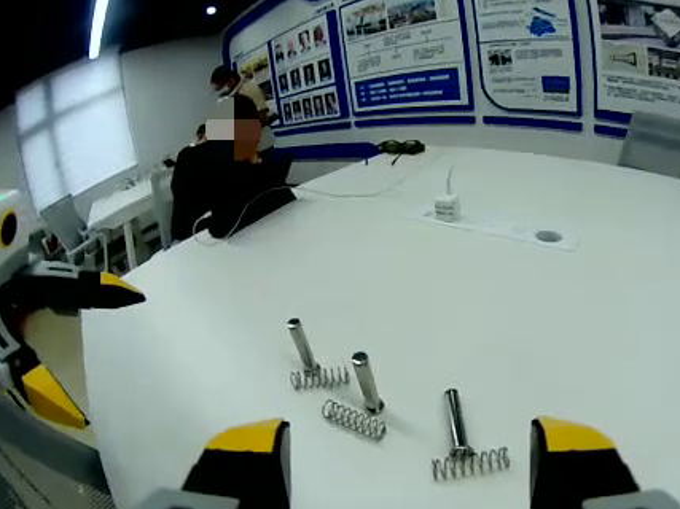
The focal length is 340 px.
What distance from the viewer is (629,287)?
27.6 centimetres

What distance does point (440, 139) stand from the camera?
2389 millimetres

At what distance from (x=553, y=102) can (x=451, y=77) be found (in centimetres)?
75.7

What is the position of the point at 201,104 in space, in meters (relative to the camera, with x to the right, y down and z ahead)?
(-2.088, -2.119, 4.196)

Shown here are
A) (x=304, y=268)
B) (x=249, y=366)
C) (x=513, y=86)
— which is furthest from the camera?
(x=513, y=86)

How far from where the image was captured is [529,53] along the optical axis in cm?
156.0

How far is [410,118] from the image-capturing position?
98.24 inches

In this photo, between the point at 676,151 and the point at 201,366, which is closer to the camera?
the point at 201,366

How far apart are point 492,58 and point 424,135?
86.2cm

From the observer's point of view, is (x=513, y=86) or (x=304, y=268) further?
(x=513, y=86)

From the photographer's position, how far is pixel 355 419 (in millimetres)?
237

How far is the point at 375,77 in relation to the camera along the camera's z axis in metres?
2.53

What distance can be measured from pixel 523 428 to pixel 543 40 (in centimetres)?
218.3

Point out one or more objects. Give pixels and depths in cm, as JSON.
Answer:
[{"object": "pins", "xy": [367, 379], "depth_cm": 22.4}]

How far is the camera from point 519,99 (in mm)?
1771

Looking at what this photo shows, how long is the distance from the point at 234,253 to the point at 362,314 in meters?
0.33

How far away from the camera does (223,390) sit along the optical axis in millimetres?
295

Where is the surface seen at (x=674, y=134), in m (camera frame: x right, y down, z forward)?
(1.450, -0.588, 0.858)
